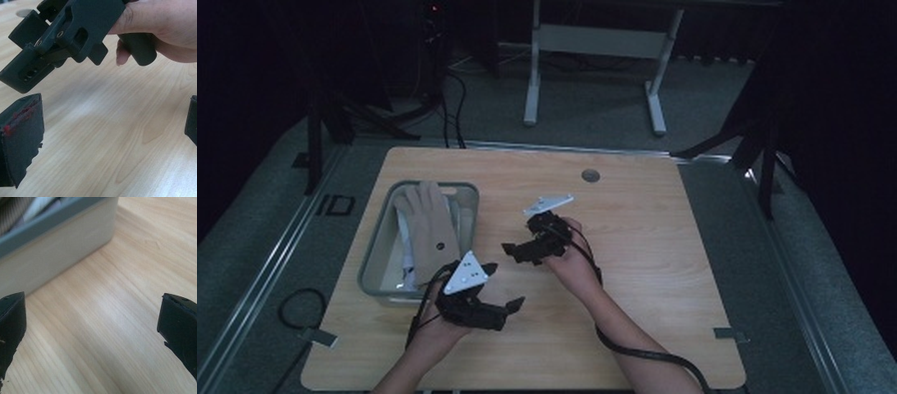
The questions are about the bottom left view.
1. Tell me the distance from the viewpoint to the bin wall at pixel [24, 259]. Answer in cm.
15.7
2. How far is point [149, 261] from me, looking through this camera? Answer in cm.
22.9
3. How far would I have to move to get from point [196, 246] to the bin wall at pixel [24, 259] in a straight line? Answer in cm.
20.9
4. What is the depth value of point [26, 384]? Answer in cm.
15.5
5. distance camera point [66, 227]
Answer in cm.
16.7
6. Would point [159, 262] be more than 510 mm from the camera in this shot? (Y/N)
N
